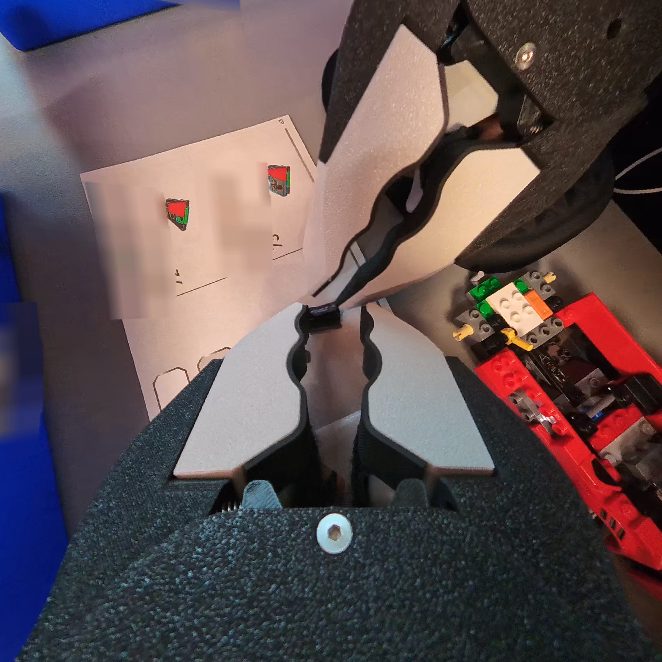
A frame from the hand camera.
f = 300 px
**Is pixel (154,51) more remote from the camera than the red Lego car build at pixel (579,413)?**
yes

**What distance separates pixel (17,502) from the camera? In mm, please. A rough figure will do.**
In this image, the depth of pixel (17,502) is roughly 109 mm.

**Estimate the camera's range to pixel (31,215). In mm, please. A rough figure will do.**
Pixel (31,215) appears at a camera distance of 165 mm.

